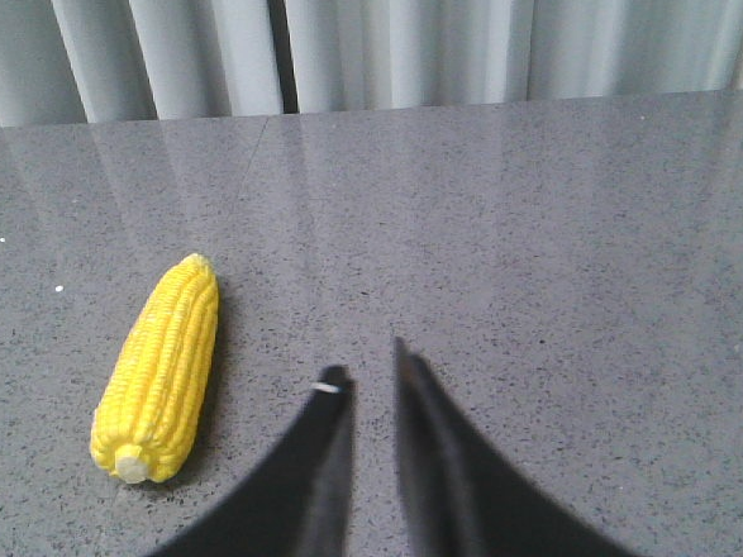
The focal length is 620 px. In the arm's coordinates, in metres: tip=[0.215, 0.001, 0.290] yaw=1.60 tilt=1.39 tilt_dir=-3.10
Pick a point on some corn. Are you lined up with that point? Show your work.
Corn: pixel (146, 414)
Spot straight below the gripper: (383, 423)
Error right in the image ≈ -0.124 m
Error up in the image ≈ 0.133 m
Image right, in the arm's axes = (cos(yaw), sin(yaw)) = (cos(1.60), sin(1.60)) = (-0.029, 1.000)
Image up, in the arm's axes = (-sin(yaw), cos(yaw)) = (-1.000, -0.029)
Move = error right · image right + error up · image up = -0.124 · (-0.029, 1.000) + 0.133 · (-1.000, -0.029) = (-0.129, -0.128) m
New position = tip + move = (0.215, 0.001) + (-0.129, -0.128) = (0.086, -0.127) m
Distance to move = √((-0.129)² + (-0.128)²) = 0.182 m
Lined up (within 0.02 m)? 0.182 ≥ 0.02, so no
